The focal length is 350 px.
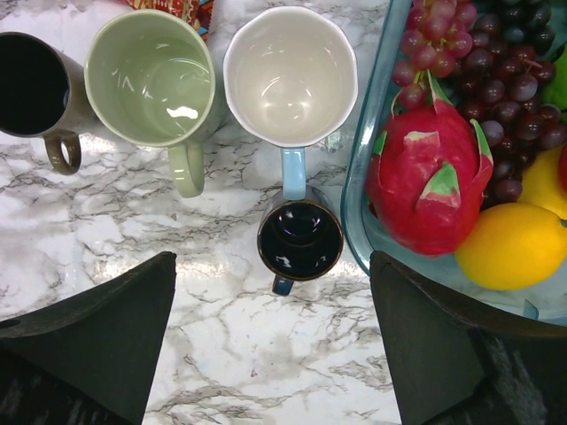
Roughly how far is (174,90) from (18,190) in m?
0.177

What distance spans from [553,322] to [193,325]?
1.050 ft

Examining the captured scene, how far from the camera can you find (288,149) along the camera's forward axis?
22.5cm

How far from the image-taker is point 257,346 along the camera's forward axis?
359 millimetres

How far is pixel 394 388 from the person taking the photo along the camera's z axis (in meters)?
0.117

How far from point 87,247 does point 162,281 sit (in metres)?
0.250

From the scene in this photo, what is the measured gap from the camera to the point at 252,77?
0.264m

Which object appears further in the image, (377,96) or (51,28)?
(51,28)

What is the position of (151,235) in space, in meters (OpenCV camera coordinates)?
(-0.131, 0.021, 0.336)

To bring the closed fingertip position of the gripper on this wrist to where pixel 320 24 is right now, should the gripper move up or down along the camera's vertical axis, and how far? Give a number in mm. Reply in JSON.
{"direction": "up", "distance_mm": 133}

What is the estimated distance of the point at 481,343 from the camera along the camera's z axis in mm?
64

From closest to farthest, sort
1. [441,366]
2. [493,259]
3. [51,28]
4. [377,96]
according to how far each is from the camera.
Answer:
[441,366], [377,96], [493,259], [51,28]

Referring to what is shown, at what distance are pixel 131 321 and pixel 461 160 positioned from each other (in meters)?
0.228

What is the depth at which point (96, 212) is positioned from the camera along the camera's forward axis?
0.331 meters

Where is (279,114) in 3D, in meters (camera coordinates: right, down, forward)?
(-0.006, -0.089, 0.310)

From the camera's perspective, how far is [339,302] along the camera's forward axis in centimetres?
35.4

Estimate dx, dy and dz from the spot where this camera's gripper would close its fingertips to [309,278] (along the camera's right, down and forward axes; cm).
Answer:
(2.4, 2.9, 11.3)

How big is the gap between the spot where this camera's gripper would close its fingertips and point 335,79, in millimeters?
142

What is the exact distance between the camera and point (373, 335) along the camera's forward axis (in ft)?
1.183

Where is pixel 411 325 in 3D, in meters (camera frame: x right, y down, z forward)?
(0.036, 0.032, 0.099)

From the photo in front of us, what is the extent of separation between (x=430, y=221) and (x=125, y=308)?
0.700 ft

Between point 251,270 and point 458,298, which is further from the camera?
point 251,270

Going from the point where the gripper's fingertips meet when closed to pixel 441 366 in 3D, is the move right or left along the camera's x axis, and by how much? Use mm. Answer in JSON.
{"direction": "right", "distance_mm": 42}

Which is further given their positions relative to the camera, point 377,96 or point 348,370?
point 348,370

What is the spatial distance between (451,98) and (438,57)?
0.186ft

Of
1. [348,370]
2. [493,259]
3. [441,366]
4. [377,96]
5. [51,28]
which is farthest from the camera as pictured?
[348,370]

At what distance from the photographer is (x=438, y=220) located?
249 mm
